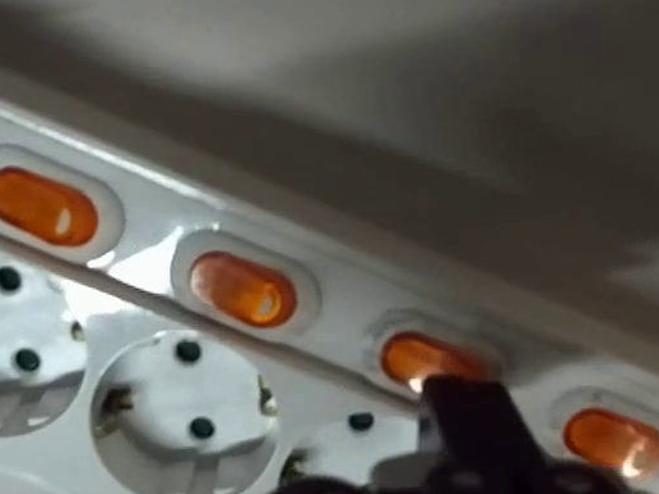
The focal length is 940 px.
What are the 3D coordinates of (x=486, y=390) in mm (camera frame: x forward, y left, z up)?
(160, -27, -25)

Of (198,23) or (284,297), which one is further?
(198,23)

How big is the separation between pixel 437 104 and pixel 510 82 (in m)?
0.016

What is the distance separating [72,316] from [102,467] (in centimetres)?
3.4

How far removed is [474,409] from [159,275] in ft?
0.232

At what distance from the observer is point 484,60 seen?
0.692 ft

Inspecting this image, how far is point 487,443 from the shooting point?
140 mm

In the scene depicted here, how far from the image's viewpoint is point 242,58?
0.688 ft

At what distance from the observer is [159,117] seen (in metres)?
0.213

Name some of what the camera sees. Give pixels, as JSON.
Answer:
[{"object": "orange switch", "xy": [429, 357]}]

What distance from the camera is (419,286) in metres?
0.187

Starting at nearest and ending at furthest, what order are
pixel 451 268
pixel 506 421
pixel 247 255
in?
pixel 506 421 < pixel 247 255 < pixel 451 268

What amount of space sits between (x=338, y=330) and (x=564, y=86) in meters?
0.075

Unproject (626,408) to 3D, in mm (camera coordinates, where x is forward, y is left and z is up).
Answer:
(193, -61, -33)

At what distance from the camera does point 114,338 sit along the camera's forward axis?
18.7 centimetres

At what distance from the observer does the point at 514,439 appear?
14.2 centimetres

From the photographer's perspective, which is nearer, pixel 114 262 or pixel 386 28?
pixel 114 262

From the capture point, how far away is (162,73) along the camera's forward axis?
21.0 centimetres
